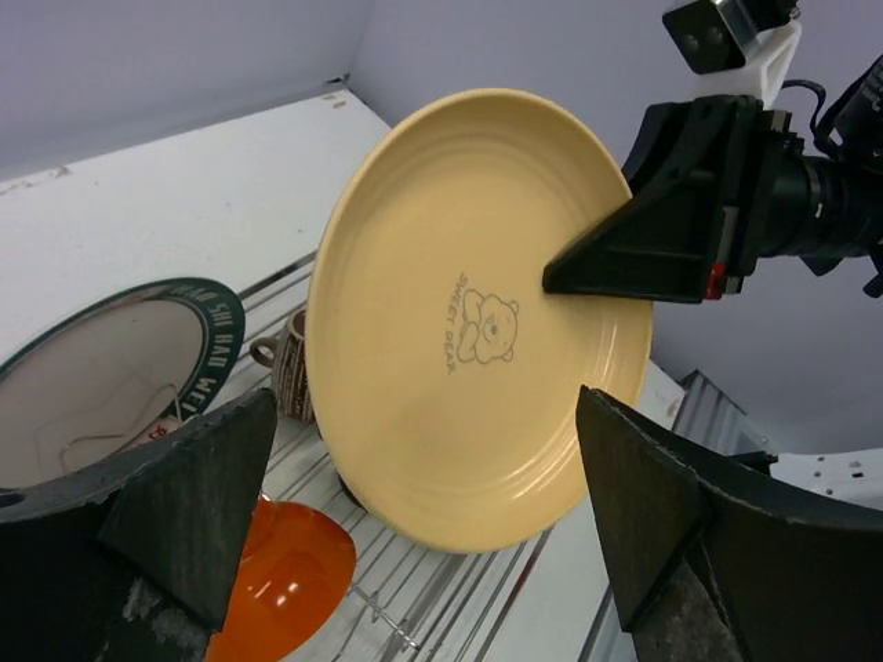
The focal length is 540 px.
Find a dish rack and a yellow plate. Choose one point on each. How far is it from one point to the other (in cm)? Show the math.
Dish rack: at (418, 603), depth ≈ 45.3 cm
Yellow plate: at (449, 368), depth ≈ 24.6 cm
Gap in the image plane ≈ 21.3 cm
Depth gap = 45.3 − 24.6 = 20.7 cm
Distance = √(gap in the image plane² + depth gap²) = √(21.3² + 20.7²) = 29.7 cm
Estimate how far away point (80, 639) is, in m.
0.072
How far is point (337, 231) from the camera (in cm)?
18.0
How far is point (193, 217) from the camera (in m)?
0.576
